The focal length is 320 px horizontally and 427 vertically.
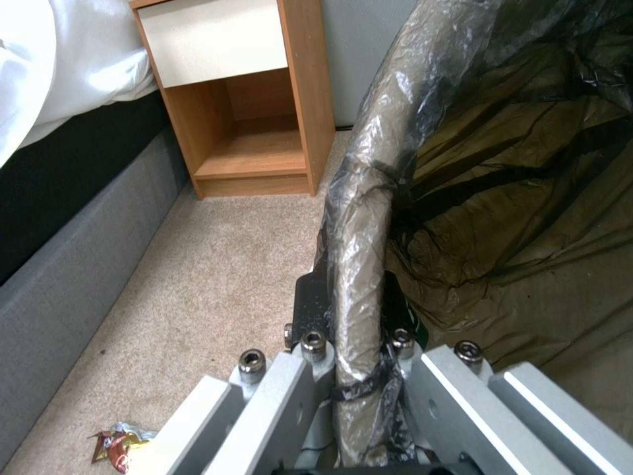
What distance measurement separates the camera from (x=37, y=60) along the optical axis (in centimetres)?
64.7

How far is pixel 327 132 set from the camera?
3.555 ft

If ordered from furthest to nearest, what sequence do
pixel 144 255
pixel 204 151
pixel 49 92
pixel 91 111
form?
pixel 204 151 > pixel 144 255 > pixel 91 111 > pixel 49 92

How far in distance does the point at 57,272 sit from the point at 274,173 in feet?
1.860

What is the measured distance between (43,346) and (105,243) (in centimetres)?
21.0

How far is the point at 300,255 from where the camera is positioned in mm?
824

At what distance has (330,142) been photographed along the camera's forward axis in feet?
3.643

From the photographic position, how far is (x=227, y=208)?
0.996 meters

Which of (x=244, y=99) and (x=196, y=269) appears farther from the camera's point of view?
(x=244, y=99)

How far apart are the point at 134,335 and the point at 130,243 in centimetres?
22.1

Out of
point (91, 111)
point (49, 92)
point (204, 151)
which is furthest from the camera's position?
point (204, 151)

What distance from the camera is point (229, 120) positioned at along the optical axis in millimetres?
1231

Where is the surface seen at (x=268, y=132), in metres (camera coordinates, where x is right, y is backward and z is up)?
(-0.170, -1.148, 0.281)

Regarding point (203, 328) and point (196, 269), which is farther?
point (196, 269)

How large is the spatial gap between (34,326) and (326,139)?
32.70 inches

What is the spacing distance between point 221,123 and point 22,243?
668 millimetres

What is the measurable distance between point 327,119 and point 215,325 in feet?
2.060

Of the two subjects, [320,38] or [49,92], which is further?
[320,38]

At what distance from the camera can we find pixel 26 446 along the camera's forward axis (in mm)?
611

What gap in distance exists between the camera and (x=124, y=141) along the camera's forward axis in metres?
0.867

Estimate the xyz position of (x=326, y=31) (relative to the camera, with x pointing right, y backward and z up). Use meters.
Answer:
(0.030, -1.037, 0.496)

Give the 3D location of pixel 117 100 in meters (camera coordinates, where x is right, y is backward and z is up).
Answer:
(-0.510, -0.820, 0.263)

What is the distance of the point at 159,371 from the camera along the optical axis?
667 mm
